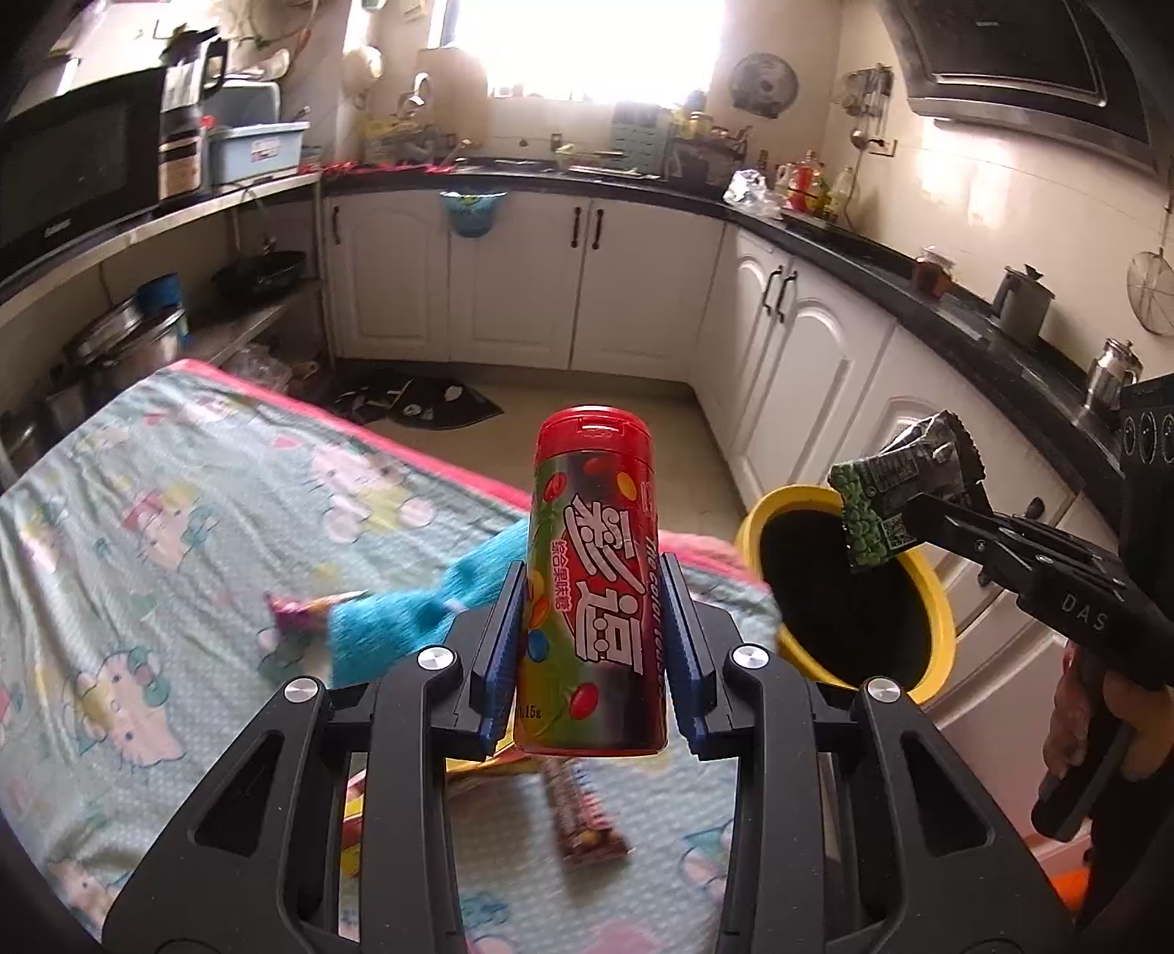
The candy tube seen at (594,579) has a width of 3.0 centimetres.
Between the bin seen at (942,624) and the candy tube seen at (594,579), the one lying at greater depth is the bin.
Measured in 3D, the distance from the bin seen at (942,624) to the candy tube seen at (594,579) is 46.2 centimetres.
